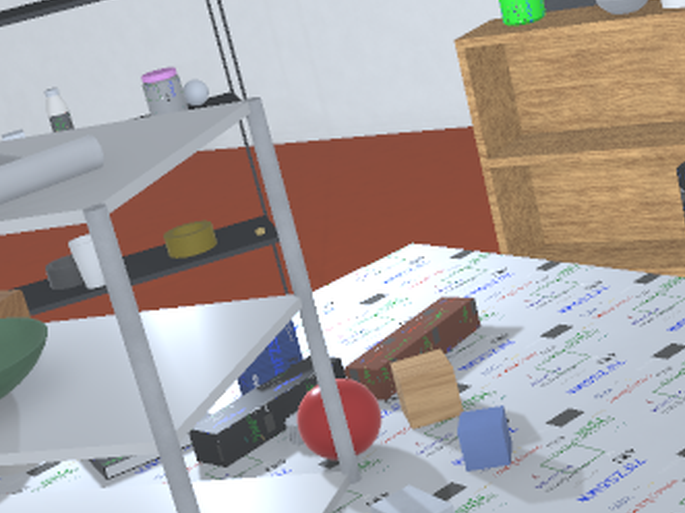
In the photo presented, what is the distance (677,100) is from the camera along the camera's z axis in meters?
2.80

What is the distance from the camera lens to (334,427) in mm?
1381

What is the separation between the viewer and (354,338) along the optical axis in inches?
69.69

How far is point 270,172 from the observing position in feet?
4.29

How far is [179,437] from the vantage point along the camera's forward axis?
1114 millimetres

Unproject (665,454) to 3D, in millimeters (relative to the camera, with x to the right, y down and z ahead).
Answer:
(286, 175, 1300)

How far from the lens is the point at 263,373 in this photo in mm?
1646

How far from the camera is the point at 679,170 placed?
272.2 centimetres

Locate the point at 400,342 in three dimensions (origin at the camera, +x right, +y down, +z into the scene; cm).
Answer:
(6.3, 9.4, 161.5)

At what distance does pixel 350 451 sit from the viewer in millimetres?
1390

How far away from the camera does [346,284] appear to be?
1972 millimetres

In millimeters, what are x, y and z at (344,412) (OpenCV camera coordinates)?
(2, 149, 1414)
